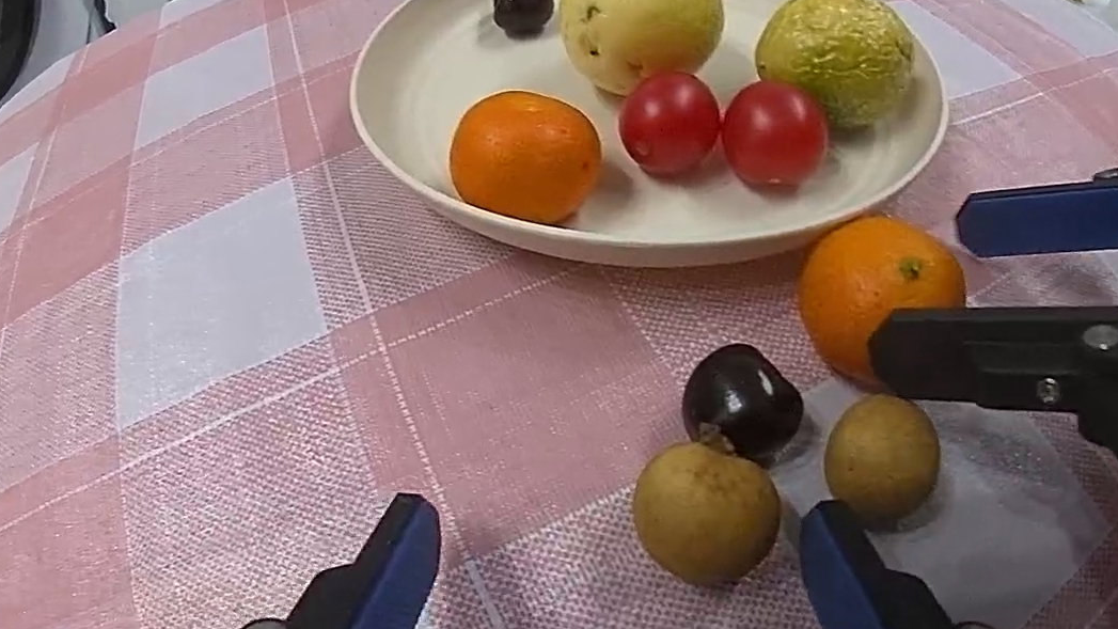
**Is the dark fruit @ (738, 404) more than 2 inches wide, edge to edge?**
no

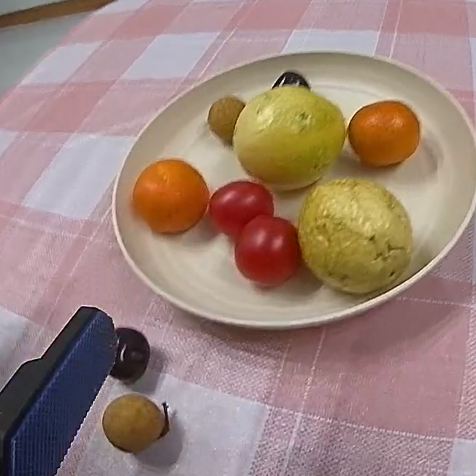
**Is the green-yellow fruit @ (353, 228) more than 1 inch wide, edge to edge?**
yes

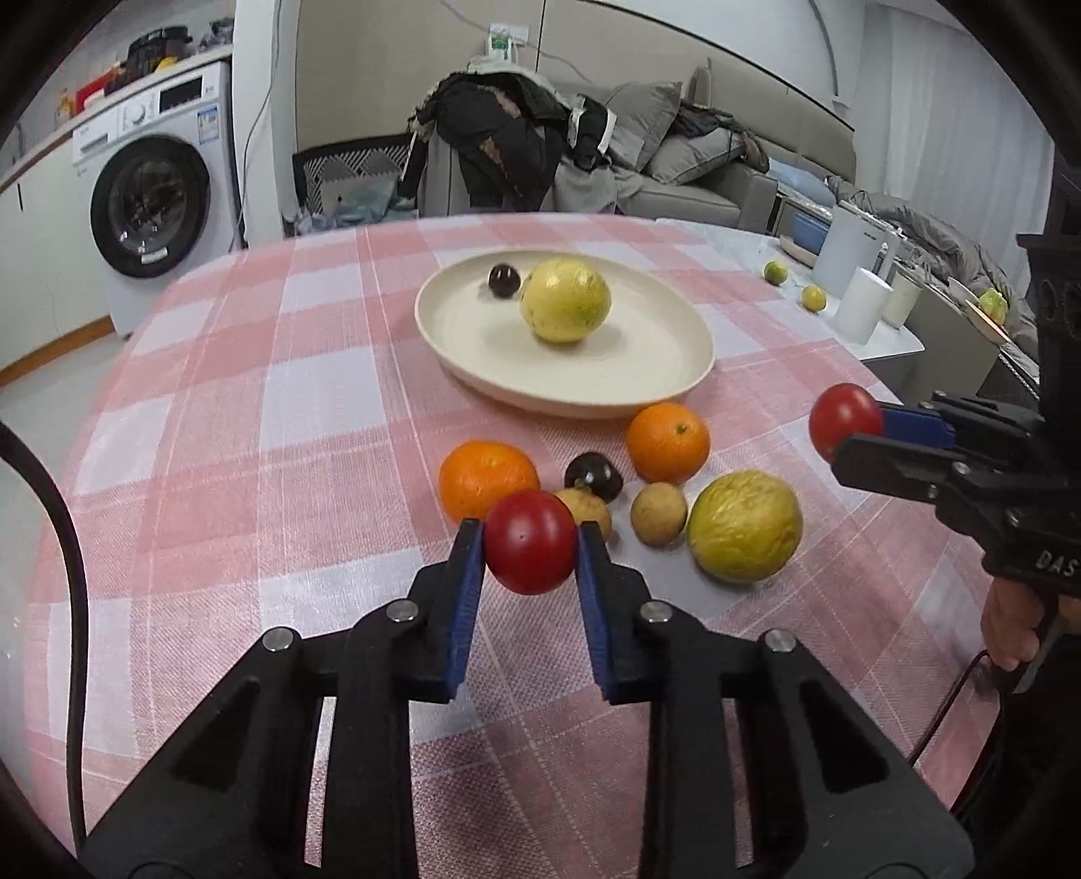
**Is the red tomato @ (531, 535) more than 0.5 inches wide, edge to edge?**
yes

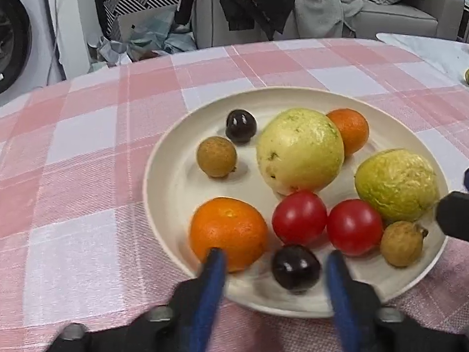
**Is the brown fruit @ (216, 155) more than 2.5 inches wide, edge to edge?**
no

